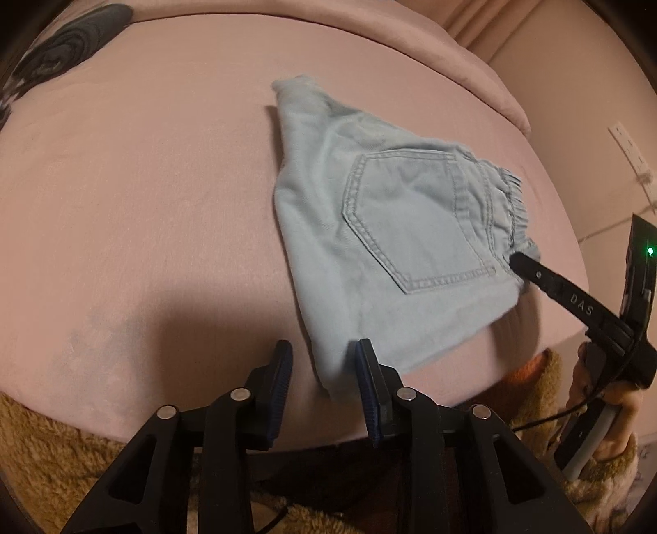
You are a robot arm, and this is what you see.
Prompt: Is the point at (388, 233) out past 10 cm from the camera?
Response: Yep.

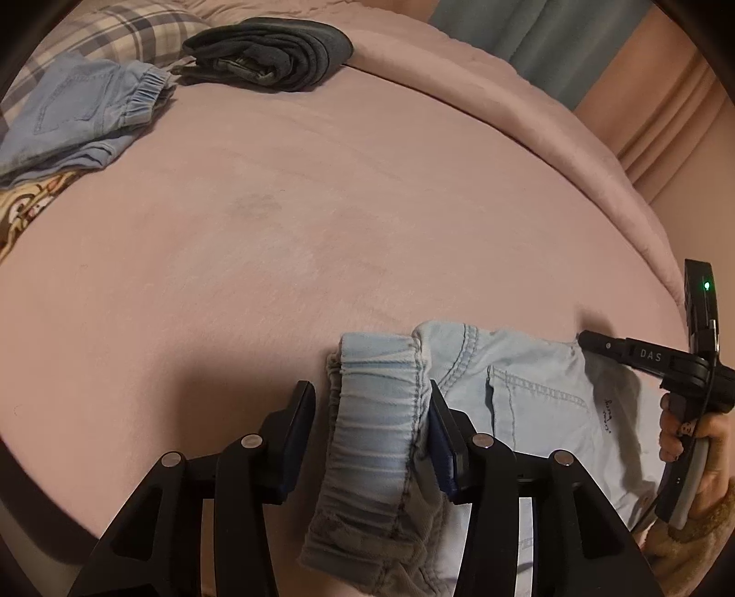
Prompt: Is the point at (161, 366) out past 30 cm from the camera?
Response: Nope.

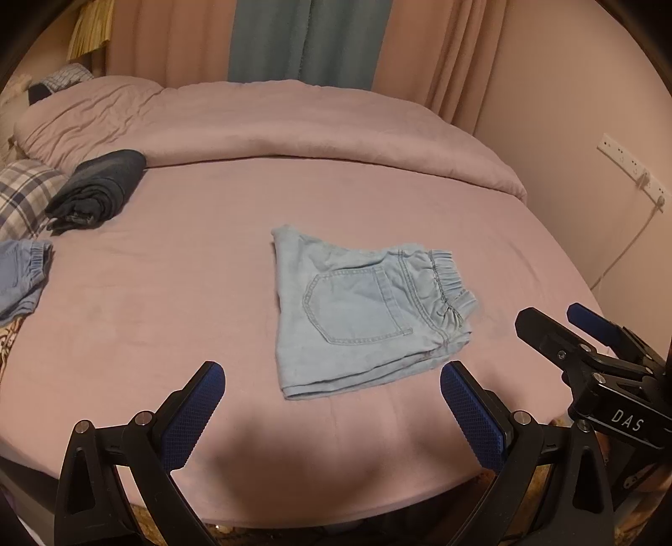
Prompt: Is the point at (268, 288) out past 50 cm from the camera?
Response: Nope.

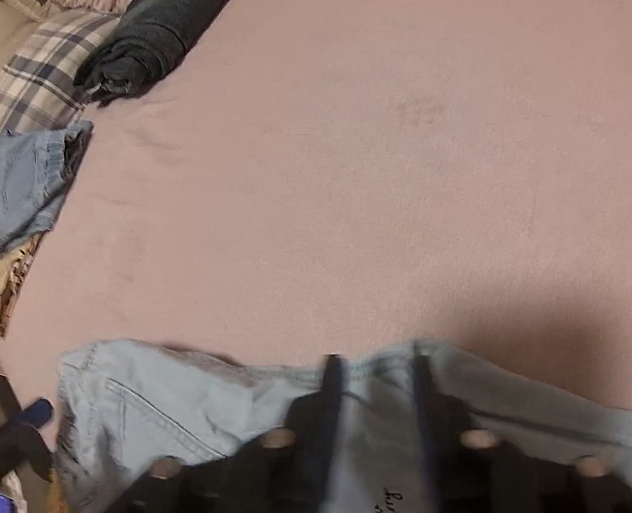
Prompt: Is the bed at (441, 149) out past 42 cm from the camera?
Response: Nope.

